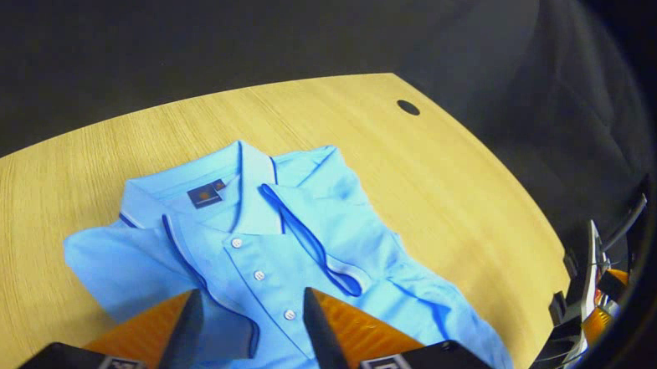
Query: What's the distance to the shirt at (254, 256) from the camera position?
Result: Around 8.6 inches.
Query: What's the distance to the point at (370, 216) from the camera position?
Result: Around 11.2 inches.
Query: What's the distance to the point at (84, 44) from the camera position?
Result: Around 5.8 inches.
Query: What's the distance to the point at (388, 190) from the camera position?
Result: Around 13.5 inches.
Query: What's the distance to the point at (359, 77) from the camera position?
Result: Around 22.4 inches.
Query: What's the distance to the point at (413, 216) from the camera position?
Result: Around 12.8 inches.
